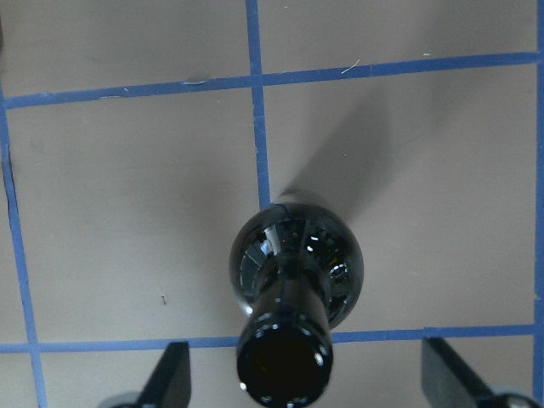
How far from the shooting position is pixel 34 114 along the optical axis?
360mm

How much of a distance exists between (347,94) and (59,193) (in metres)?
0.280

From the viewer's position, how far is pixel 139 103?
1.157 feet

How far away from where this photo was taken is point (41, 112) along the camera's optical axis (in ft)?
1.181

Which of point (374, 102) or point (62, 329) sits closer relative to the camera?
point (374, 102)

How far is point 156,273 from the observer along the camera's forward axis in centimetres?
37.1

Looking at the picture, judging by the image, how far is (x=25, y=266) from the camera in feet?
1.243

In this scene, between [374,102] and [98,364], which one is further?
[98,364]

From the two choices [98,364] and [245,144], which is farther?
[98,364]

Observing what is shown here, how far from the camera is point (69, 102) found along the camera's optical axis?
357mm

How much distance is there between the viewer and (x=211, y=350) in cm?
37.6

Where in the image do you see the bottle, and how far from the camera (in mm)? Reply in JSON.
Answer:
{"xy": [292, 273], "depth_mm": 168}

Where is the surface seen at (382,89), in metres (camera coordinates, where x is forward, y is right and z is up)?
(0.337, 0.090, 0.096)

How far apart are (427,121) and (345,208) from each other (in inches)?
4.06

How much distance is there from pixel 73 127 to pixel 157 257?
14.2 cm

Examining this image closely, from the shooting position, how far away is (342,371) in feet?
1.212

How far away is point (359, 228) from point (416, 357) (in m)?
0.133

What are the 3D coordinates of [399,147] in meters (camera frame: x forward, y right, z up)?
(0.342, 0.106, 0.047)
